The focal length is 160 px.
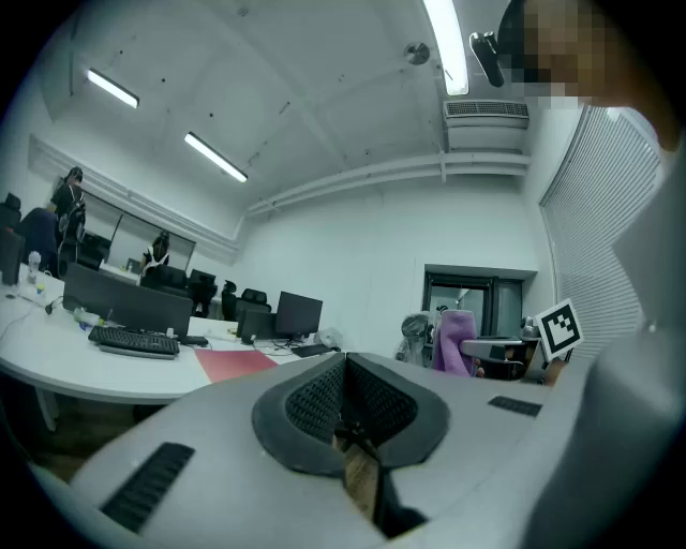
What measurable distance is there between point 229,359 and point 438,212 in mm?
2360

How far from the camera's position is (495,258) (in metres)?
1.29

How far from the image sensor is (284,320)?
1330 millimetres

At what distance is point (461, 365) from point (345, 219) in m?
2.34

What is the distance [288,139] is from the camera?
6.700ft

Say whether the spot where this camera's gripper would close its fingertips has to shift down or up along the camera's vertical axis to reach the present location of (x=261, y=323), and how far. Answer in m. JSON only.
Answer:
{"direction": "down", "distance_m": 0.359}

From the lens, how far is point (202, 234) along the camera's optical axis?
282.8 cm

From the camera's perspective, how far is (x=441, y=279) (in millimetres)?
1730

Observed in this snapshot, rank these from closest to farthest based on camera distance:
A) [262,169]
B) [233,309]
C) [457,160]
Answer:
1. [457,160]
2. [233,309]
3. [262,169]

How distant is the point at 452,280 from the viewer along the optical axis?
1666 mm

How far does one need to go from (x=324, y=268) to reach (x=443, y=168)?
6.298 feet

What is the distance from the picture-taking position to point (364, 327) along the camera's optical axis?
173.8cm

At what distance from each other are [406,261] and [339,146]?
2.02m

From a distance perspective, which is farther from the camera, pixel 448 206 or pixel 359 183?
pixel 359 183

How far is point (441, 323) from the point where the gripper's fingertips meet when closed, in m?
0.22

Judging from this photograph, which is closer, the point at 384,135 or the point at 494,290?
the point at 494,290

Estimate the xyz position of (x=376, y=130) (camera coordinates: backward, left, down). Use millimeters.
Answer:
(-1759, -437, -1961)

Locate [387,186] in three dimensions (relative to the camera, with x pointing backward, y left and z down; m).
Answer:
(-2.171, -0.629, -1.295)

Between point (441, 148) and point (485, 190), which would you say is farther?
point (485, 190)

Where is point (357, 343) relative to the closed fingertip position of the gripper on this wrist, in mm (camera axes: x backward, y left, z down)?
(-1609, -135, 724)

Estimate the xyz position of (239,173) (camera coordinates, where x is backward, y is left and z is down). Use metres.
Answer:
(-2.066, 1.668, -1.605)

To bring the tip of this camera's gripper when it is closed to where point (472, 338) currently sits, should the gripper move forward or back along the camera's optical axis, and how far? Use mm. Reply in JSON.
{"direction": "forward", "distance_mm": 108}

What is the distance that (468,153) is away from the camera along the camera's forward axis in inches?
46.99

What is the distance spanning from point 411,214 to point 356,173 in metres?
0.88

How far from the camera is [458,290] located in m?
1.71

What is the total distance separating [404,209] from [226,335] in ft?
7.56

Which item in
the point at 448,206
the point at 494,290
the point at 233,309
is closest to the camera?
the point at 494,290
